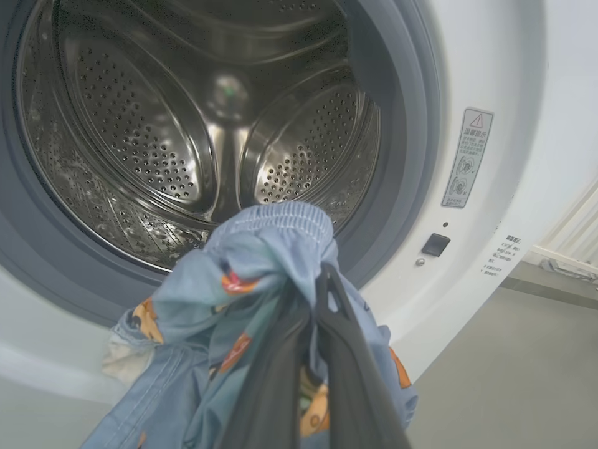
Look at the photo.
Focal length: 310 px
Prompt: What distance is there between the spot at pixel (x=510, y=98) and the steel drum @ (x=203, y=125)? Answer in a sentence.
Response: The direct distance between the spot at pixel (x=510, y=98) and the steel drum @ (x=203, y=125) works out to 405 millimetres.

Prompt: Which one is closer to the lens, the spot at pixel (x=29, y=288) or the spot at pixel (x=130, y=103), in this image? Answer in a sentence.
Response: From the camera's viewpoint, the closer of the spot at pixel (x=29, y=288) and the spot at pixel (x=130, y=103) is the spot at pixel (x=29, y=288).

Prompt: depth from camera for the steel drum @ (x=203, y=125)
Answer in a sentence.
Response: The distance from the camera to the steel drum @ (x=203, y=125) is 470 millimetres.

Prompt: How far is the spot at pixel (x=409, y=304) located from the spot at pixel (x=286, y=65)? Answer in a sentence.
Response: In the real scene, the spot at pixel (x=409, y=304) and the spot at pixel (x=286, y=65) are separated by 350 millimetres, point to point.

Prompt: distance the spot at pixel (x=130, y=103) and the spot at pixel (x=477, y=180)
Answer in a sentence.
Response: The real-world distance between the spot at pixel (x=130, y=103) and the spot at pixel (x=477, y=180) is approximately 463 millimetres.

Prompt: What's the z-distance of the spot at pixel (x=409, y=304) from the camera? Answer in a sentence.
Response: Relative to the camera, the spot at pixel (x=409, y=304) sits at a depth of 291 millimetres.

